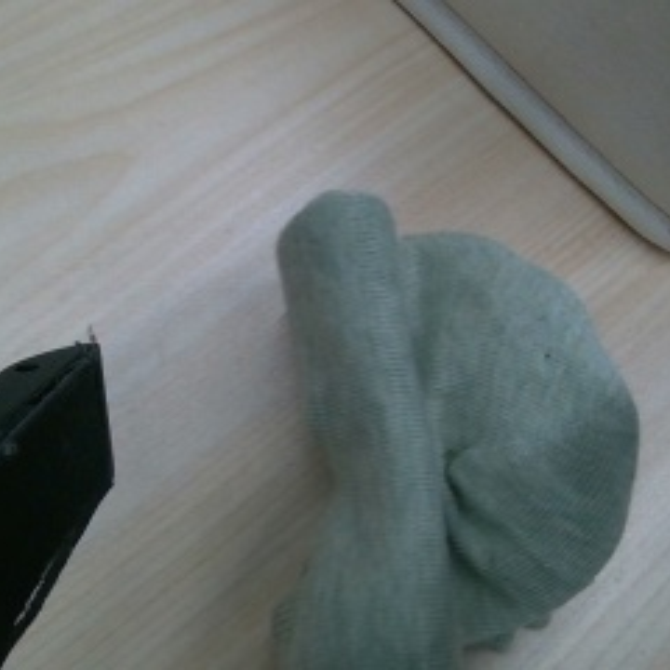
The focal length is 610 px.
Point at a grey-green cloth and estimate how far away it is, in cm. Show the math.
Location: (473, 408)
Opposite edges: (314, 431), (635, 435)
Span in the image = √((635 - 314)² + (435 - 431)²) = 321 px
Physical span ≈ 5.5 cm
Depth = focal length × physical span / span in the image = 610 × 5.5 / 321 = 10.5 cm
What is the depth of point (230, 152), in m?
0.16
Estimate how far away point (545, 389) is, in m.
0.10
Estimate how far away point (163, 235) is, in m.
0.15
